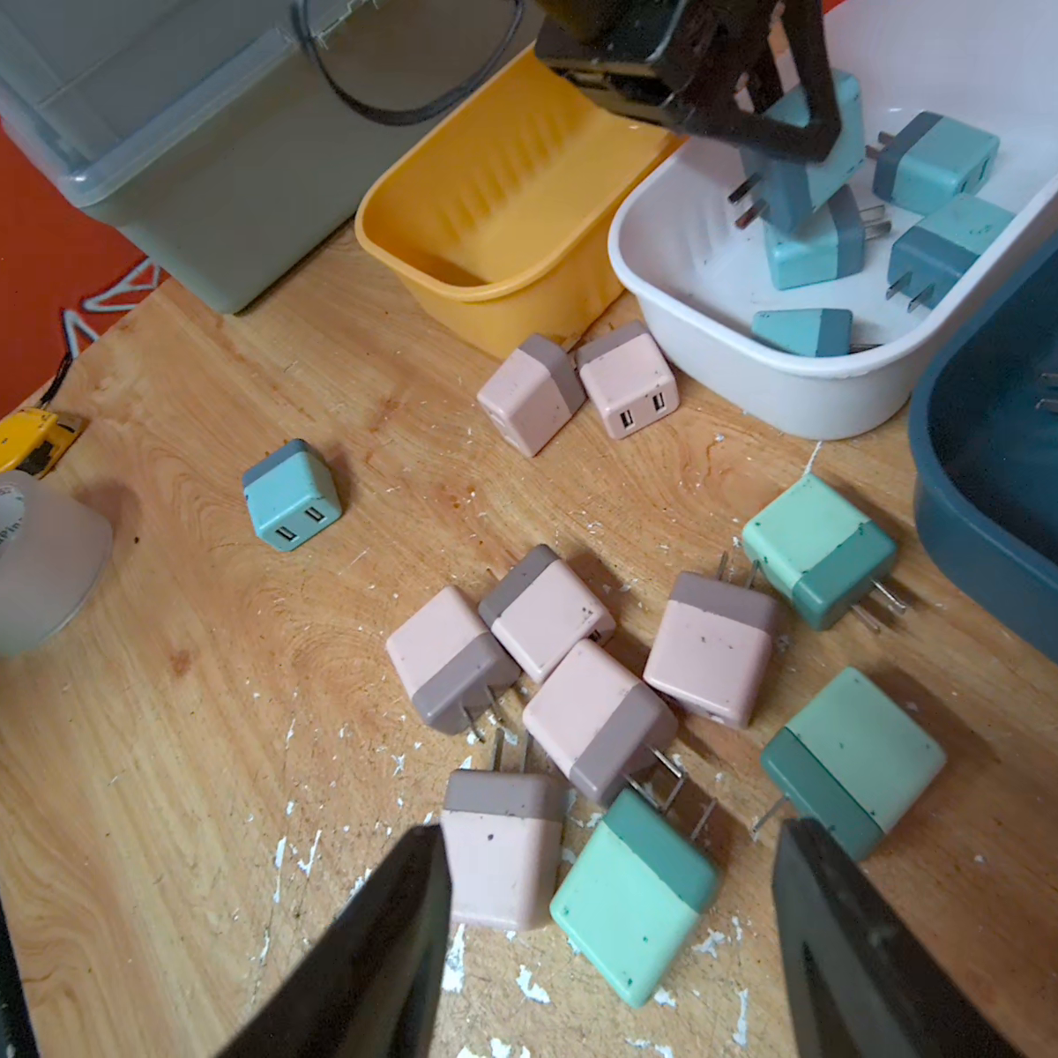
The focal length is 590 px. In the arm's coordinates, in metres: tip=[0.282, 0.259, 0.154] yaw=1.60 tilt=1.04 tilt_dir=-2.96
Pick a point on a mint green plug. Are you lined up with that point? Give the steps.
Mint green plug: at (637, 890)
Going straight down, the gripper lands at: (699, 885)
Error right in the image ≈ -0.020 m
Error up in the image ≈ -0.001 m
Image right, in the arm's axes = (cos(yaw), sin(yaw)) = (cos(1.60), sin(1.60)) = (-0.029, 1.000)
Image up, in the arm's axes = (-sin(yaw), cos(yaw)) = (-1.000, -0.029)
Move = error right * image right + error up * image up = -0.020 * (-0.029, 1.000) + (-0.001) * (-1.000, -0.029) = (0.002, -0.020) m
New position = tip + move = (0.282, 0.259) + (0.002, -0.020) = (0.284, 0.239) m
Distance to move = sqrt(0.002^2 + (-0.020)^2) = 0.02010 m
Lined up (within 0.02 m)? 0.02010 >= 0.02, so no
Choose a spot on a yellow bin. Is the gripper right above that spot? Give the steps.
Yellow bin: at (484, 218)
Going straight down, the gripper lands at: (699, 885)
Error right in the image ≈ -0.129 m
Error up in the image ≈ 0.387 m
Image right, in the arm's axes = (cos(yaw), sin(yaw)) = (cos(1.60), sin(1.60)) = (-0.029, 1.000)
Image up, in the arm's axes = (-sin(yaw), cos(yaw)) = (-1.000, -0.029)
Move = error right * image right + error up * image up = -0.129 * (-0.029, 1.000) + 0.387 * (-1.000, -0.029) = (-0.383, -0.140) m
New position = tip + move = (0.282, 0.259) + (-0.383, -0.140) = (-0.101, 0.119) m
Distance to move = sqrt((-0.383)^2 + (-0.140)^2) = 0.408 m
Lined up (within 0.02 m)? 0.408 >= 0.02, so no
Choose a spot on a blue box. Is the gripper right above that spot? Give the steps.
Blue box: at (290, 494)
Going straight down, the gripper lands at: (699, 885)
Error right in the image ≈ -0.209 m
Error up in the image ≈ 0.170 m
Image right, in the arm's axes = (cos(yaw), sin(yaw)) = (cos(1.60), sin(1.60)) = (-0.029, 1.000)
Image up, in the arm's axes = (-sin(yaw), cos(yaw)) = (-1.000, -0.029)
Move = error right * image right + error up * image up = -0.209 * (-0.029, 1.000) + 0.170 * (-1.000, -0.029) = (-0.164, -0.214) m
New position = tip + move = (0.282, 0.259) + (-0.164, -0.214) = (0.118, 0.045) m
Distance to move = sqrt((-0.164)^2 + (-0.214)^2) = 0.270 m
Lined up (within 0.02 m)? 0.270 >= 0.02, so no
